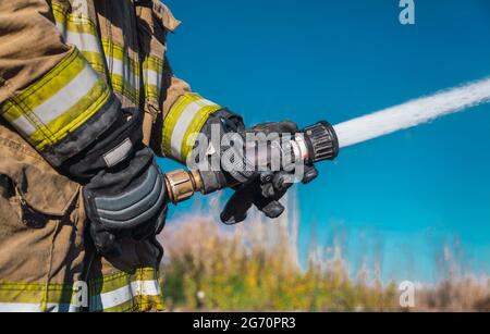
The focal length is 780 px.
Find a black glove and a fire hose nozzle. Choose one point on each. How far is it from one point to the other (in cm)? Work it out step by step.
Black glove: at (121, 185), depth ≈ 99.1 cm
Fire hose nozzle: at (210, 181), depth ≈ 114.1 cm
Difference across the image ≈ 10.7 cm
Depth difference = 114.1 − 99.1 = 15.0 cm
Total distance = √(difference across the image² + depth difference²) = √(10.7² + 15.0²) = 18.4 cm
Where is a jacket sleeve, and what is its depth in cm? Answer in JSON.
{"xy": [183, 119], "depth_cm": 126.3}
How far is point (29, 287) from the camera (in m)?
0.945
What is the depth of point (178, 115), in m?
1.272
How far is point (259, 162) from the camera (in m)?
1.156
